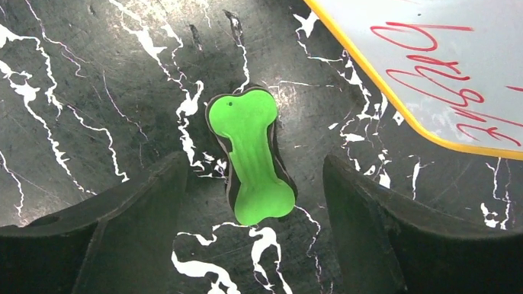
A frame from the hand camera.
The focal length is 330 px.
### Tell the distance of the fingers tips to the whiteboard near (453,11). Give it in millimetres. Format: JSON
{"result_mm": 95}

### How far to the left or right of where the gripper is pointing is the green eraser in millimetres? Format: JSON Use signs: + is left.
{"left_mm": 6}

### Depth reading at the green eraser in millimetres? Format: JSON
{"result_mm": 164}

